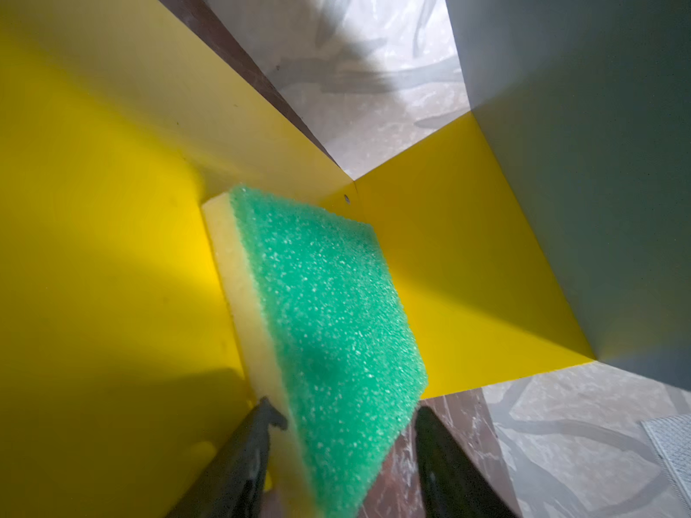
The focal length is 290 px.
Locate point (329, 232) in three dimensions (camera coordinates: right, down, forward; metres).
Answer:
(-0.009, -0.013, 0.155)

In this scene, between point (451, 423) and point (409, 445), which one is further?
point (451, 423)

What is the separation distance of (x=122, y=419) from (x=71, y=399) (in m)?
0.012

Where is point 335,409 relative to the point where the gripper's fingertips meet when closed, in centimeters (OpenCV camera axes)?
(-0.2, 0.1, 1.3)

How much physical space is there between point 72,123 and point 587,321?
9.87 inches

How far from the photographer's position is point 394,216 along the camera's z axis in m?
0.261

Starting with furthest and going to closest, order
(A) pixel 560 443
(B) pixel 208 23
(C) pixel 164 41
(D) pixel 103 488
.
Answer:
(A) pixel 560 443, (B) pixel 208 23, (C) pixel 164 41, (D) pixel 103 488

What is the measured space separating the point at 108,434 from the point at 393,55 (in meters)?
0.327

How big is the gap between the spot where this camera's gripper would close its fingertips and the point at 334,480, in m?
0.017

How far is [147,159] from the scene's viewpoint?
3.99 inches

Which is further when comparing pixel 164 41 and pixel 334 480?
pixel 164 41

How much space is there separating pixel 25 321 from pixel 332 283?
0.100 metres

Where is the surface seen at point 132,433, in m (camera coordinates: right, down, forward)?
(-0.053, 0.040, 0.071)

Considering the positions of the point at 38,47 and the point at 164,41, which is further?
the point at 164,41

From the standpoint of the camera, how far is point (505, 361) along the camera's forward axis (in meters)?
0.205

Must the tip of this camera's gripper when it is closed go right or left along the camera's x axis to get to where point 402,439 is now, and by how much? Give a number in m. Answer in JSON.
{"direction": "right", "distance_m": 0.044}

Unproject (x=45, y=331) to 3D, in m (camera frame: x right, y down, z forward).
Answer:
(-0.067, 0.015, 0.064)

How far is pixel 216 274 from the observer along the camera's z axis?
0.108m

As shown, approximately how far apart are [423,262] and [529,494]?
0.547m

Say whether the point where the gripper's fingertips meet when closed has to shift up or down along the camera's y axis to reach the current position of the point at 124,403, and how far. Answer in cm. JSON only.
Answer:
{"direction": "up", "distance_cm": 1.7}

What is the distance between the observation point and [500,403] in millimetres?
601

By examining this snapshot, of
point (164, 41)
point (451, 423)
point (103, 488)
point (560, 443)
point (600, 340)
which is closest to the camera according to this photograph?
point (103, 488)

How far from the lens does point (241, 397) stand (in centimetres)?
9.9

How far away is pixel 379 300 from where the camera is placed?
0.186 m

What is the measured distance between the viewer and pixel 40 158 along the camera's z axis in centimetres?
7.5

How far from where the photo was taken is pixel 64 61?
0.294ft

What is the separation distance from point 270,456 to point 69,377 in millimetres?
61
